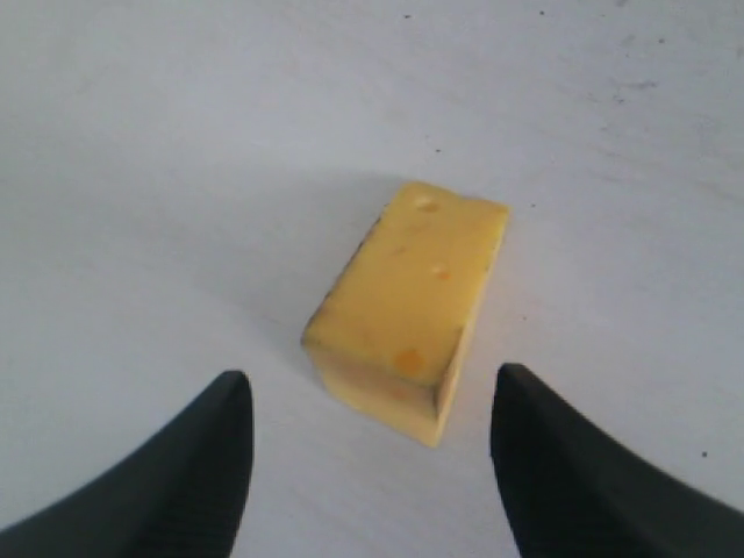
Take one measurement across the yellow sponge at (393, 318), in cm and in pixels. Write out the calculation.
True size ~ 6.6 cm
Edge pixels: (364, 413), (434, 186)
Apparent size = sqrt((434 - 364)**2 + (413 - 186)**2) = 238 px
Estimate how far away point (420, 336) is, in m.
0.13
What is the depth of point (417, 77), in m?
0.18
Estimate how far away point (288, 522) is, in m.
0.16
